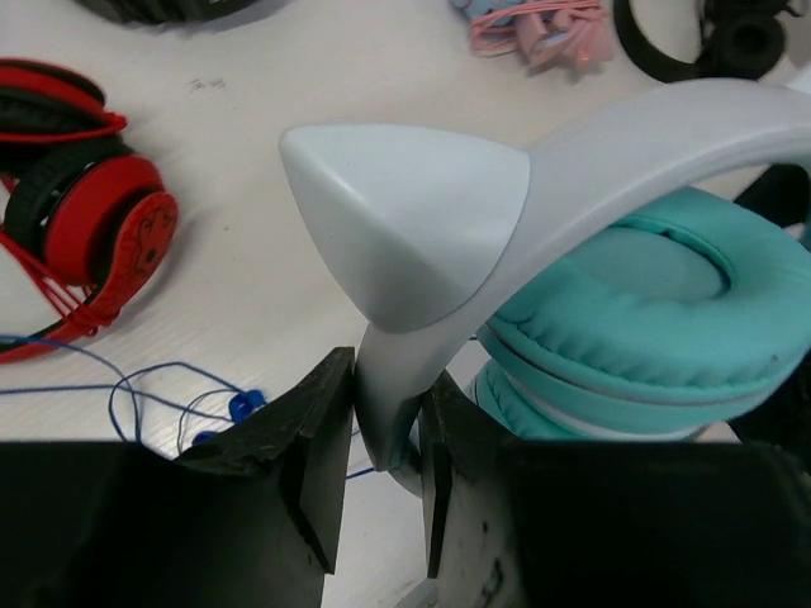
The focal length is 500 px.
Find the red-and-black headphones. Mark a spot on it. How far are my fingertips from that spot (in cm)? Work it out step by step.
Where the fingertips would meet: at (385, 364), depth ≈ 14.9 cm
Red-and-black headphones: at (91, 214), depth ≈ 25.8 cm
Forward = object depth - fingertip depth = 25.8 - 14.9 = 10.9 cm
Right of the fingertips ≈ -15.8 cm
Down from the fingertips ≈ -6.6 cm
Straight-line distance = sqrt(forward^2 + right^2 + down^2) = sqrt(10.9^2 + (-15.8)^2 + (-6.6)^2) = 20.3 cm
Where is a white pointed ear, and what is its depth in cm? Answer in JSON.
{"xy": [409, 209], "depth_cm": 9.5}
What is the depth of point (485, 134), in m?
0.422
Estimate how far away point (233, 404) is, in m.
0.327
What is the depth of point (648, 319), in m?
0.109
